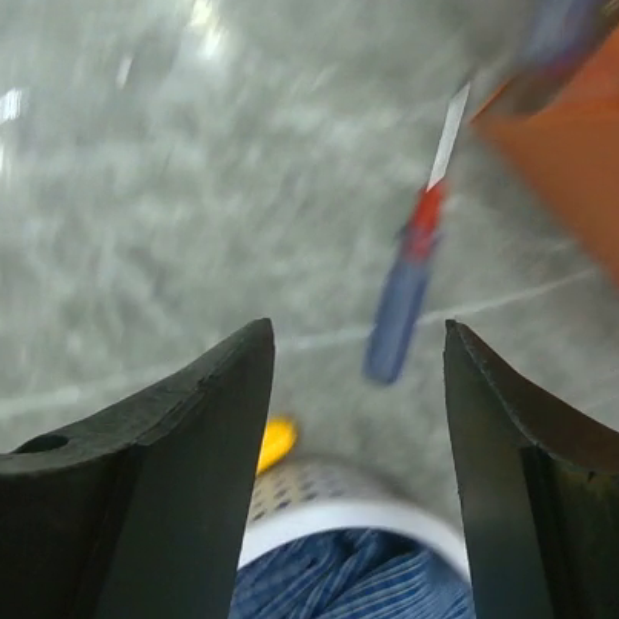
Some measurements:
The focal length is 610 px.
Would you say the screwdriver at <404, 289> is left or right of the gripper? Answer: Right.
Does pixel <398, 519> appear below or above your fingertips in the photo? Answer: Below.
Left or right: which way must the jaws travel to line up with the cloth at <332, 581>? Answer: Left.
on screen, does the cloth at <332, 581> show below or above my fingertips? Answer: Below.
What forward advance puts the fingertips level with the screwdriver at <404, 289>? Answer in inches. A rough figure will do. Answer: 4 inches.
